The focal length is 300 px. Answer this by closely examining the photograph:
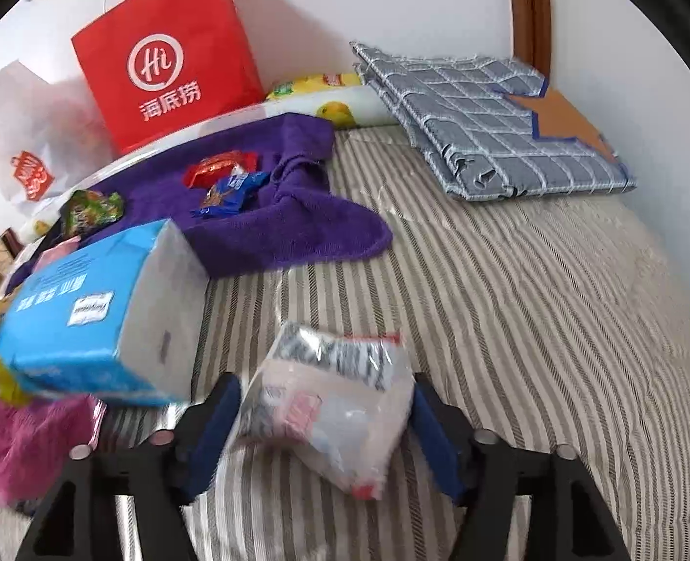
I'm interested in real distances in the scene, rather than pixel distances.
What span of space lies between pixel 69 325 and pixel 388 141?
0.312 m

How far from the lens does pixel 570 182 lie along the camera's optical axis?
19.0 cm

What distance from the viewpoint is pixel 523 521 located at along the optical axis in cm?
7.2

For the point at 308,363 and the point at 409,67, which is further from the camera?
the point at 409,67

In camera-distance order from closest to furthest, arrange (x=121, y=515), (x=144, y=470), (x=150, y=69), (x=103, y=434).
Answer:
(x=144, y=470), (x=121, y=515), (x=103, y=434), (x=150, y=69)

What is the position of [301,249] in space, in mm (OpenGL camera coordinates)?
(-25, 18, -171)

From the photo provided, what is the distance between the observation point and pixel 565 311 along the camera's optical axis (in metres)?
0.134

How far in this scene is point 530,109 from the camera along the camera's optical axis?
0.266 m

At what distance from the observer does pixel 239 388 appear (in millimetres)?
102

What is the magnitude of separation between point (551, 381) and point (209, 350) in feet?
0.559

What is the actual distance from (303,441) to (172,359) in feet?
0.238

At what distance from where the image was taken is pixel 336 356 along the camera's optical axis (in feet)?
0.351

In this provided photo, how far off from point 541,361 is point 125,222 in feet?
1.180

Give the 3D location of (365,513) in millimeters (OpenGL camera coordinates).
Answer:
(9, -83, -85)

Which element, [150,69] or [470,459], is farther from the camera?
[150,69]

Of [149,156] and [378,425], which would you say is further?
[149,156]

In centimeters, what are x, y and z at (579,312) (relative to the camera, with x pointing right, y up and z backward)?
(13.3, -1.5, -13.3)

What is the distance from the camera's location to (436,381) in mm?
121

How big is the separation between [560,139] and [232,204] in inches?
12.67

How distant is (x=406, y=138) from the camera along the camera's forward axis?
0.300 metres

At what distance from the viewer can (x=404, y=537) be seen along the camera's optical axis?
0.253 ft

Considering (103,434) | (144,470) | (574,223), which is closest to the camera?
(144,470)

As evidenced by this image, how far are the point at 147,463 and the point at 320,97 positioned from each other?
361 millimetres
